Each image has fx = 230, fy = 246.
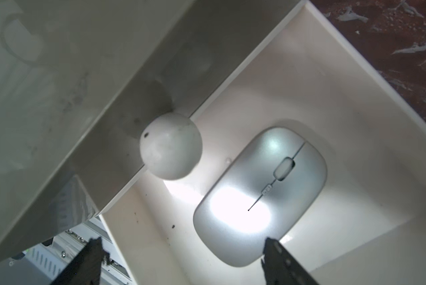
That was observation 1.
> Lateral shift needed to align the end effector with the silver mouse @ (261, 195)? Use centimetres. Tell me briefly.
About 6 centimetres right.
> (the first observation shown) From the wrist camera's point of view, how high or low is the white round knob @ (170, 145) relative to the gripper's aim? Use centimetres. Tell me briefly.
4 centimetres up in the wrist view.
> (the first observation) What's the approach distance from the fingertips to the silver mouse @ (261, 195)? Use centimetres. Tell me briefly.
Approximately 7 centimetres.
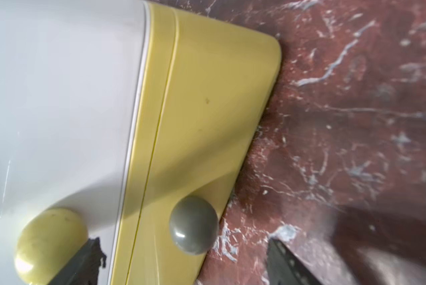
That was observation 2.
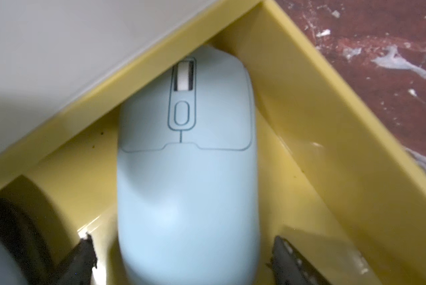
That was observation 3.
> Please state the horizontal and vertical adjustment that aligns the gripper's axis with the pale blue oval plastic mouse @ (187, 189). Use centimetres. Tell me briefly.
0 centimetres right and 3 centimetres up.
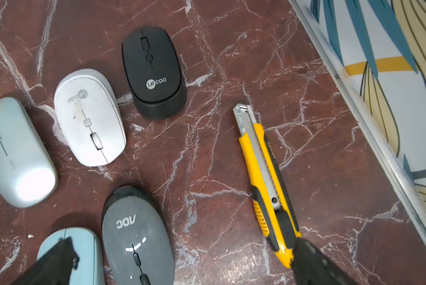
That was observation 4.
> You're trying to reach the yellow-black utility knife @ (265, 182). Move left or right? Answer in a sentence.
I'm going with right.
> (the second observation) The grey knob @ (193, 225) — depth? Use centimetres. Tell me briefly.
Approximately 12 centimetres.
